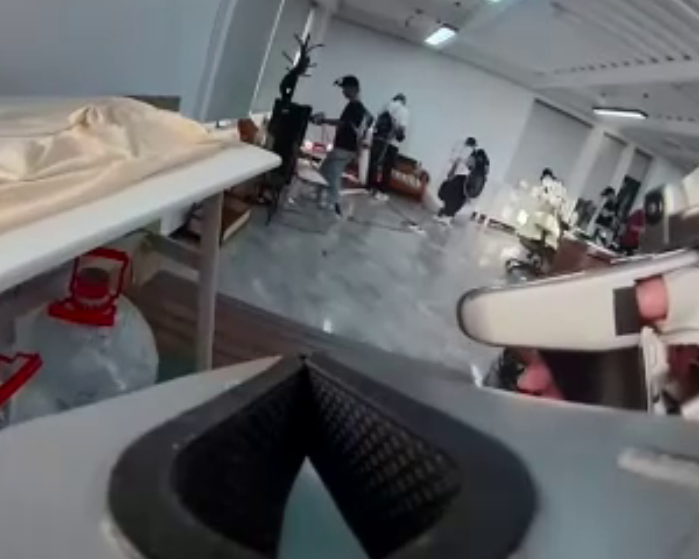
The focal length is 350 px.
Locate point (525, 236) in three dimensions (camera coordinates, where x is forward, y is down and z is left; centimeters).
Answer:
(436.7, -47.2, -225.1)

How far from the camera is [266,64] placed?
10.651 ft

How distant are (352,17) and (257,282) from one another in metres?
4.154

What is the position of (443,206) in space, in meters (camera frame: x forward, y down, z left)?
(5.013, -1.020, -1.380)

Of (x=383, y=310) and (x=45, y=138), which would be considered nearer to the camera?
(x=45, y=138)

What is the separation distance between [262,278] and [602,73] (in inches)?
194.13

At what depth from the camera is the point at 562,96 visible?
14.823 ft

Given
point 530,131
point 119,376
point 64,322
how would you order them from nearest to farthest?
point 64,322
point 119,376
point 530,131

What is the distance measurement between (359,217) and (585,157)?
149.82 inches

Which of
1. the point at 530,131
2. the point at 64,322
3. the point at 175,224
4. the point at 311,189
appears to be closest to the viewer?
the point at 64,322

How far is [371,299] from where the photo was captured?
2.605 metres

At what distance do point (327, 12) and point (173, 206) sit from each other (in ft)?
16.561

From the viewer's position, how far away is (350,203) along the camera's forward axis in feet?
14.410

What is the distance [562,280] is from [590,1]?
12.356 ft

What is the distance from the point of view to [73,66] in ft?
2.423

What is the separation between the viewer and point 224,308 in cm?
169.0

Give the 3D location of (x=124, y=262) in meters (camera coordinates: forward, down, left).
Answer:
(0.624, -0.017, 0.446)

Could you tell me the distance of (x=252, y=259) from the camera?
2423mm

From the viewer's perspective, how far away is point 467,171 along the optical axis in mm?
4778

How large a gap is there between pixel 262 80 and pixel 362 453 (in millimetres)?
4034

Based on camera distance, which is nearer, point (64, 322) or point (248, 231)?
point (64, 322)

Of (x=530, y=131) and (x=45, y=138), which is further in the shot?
(x=530, y=131)

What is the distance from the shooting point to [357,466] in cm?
8.9
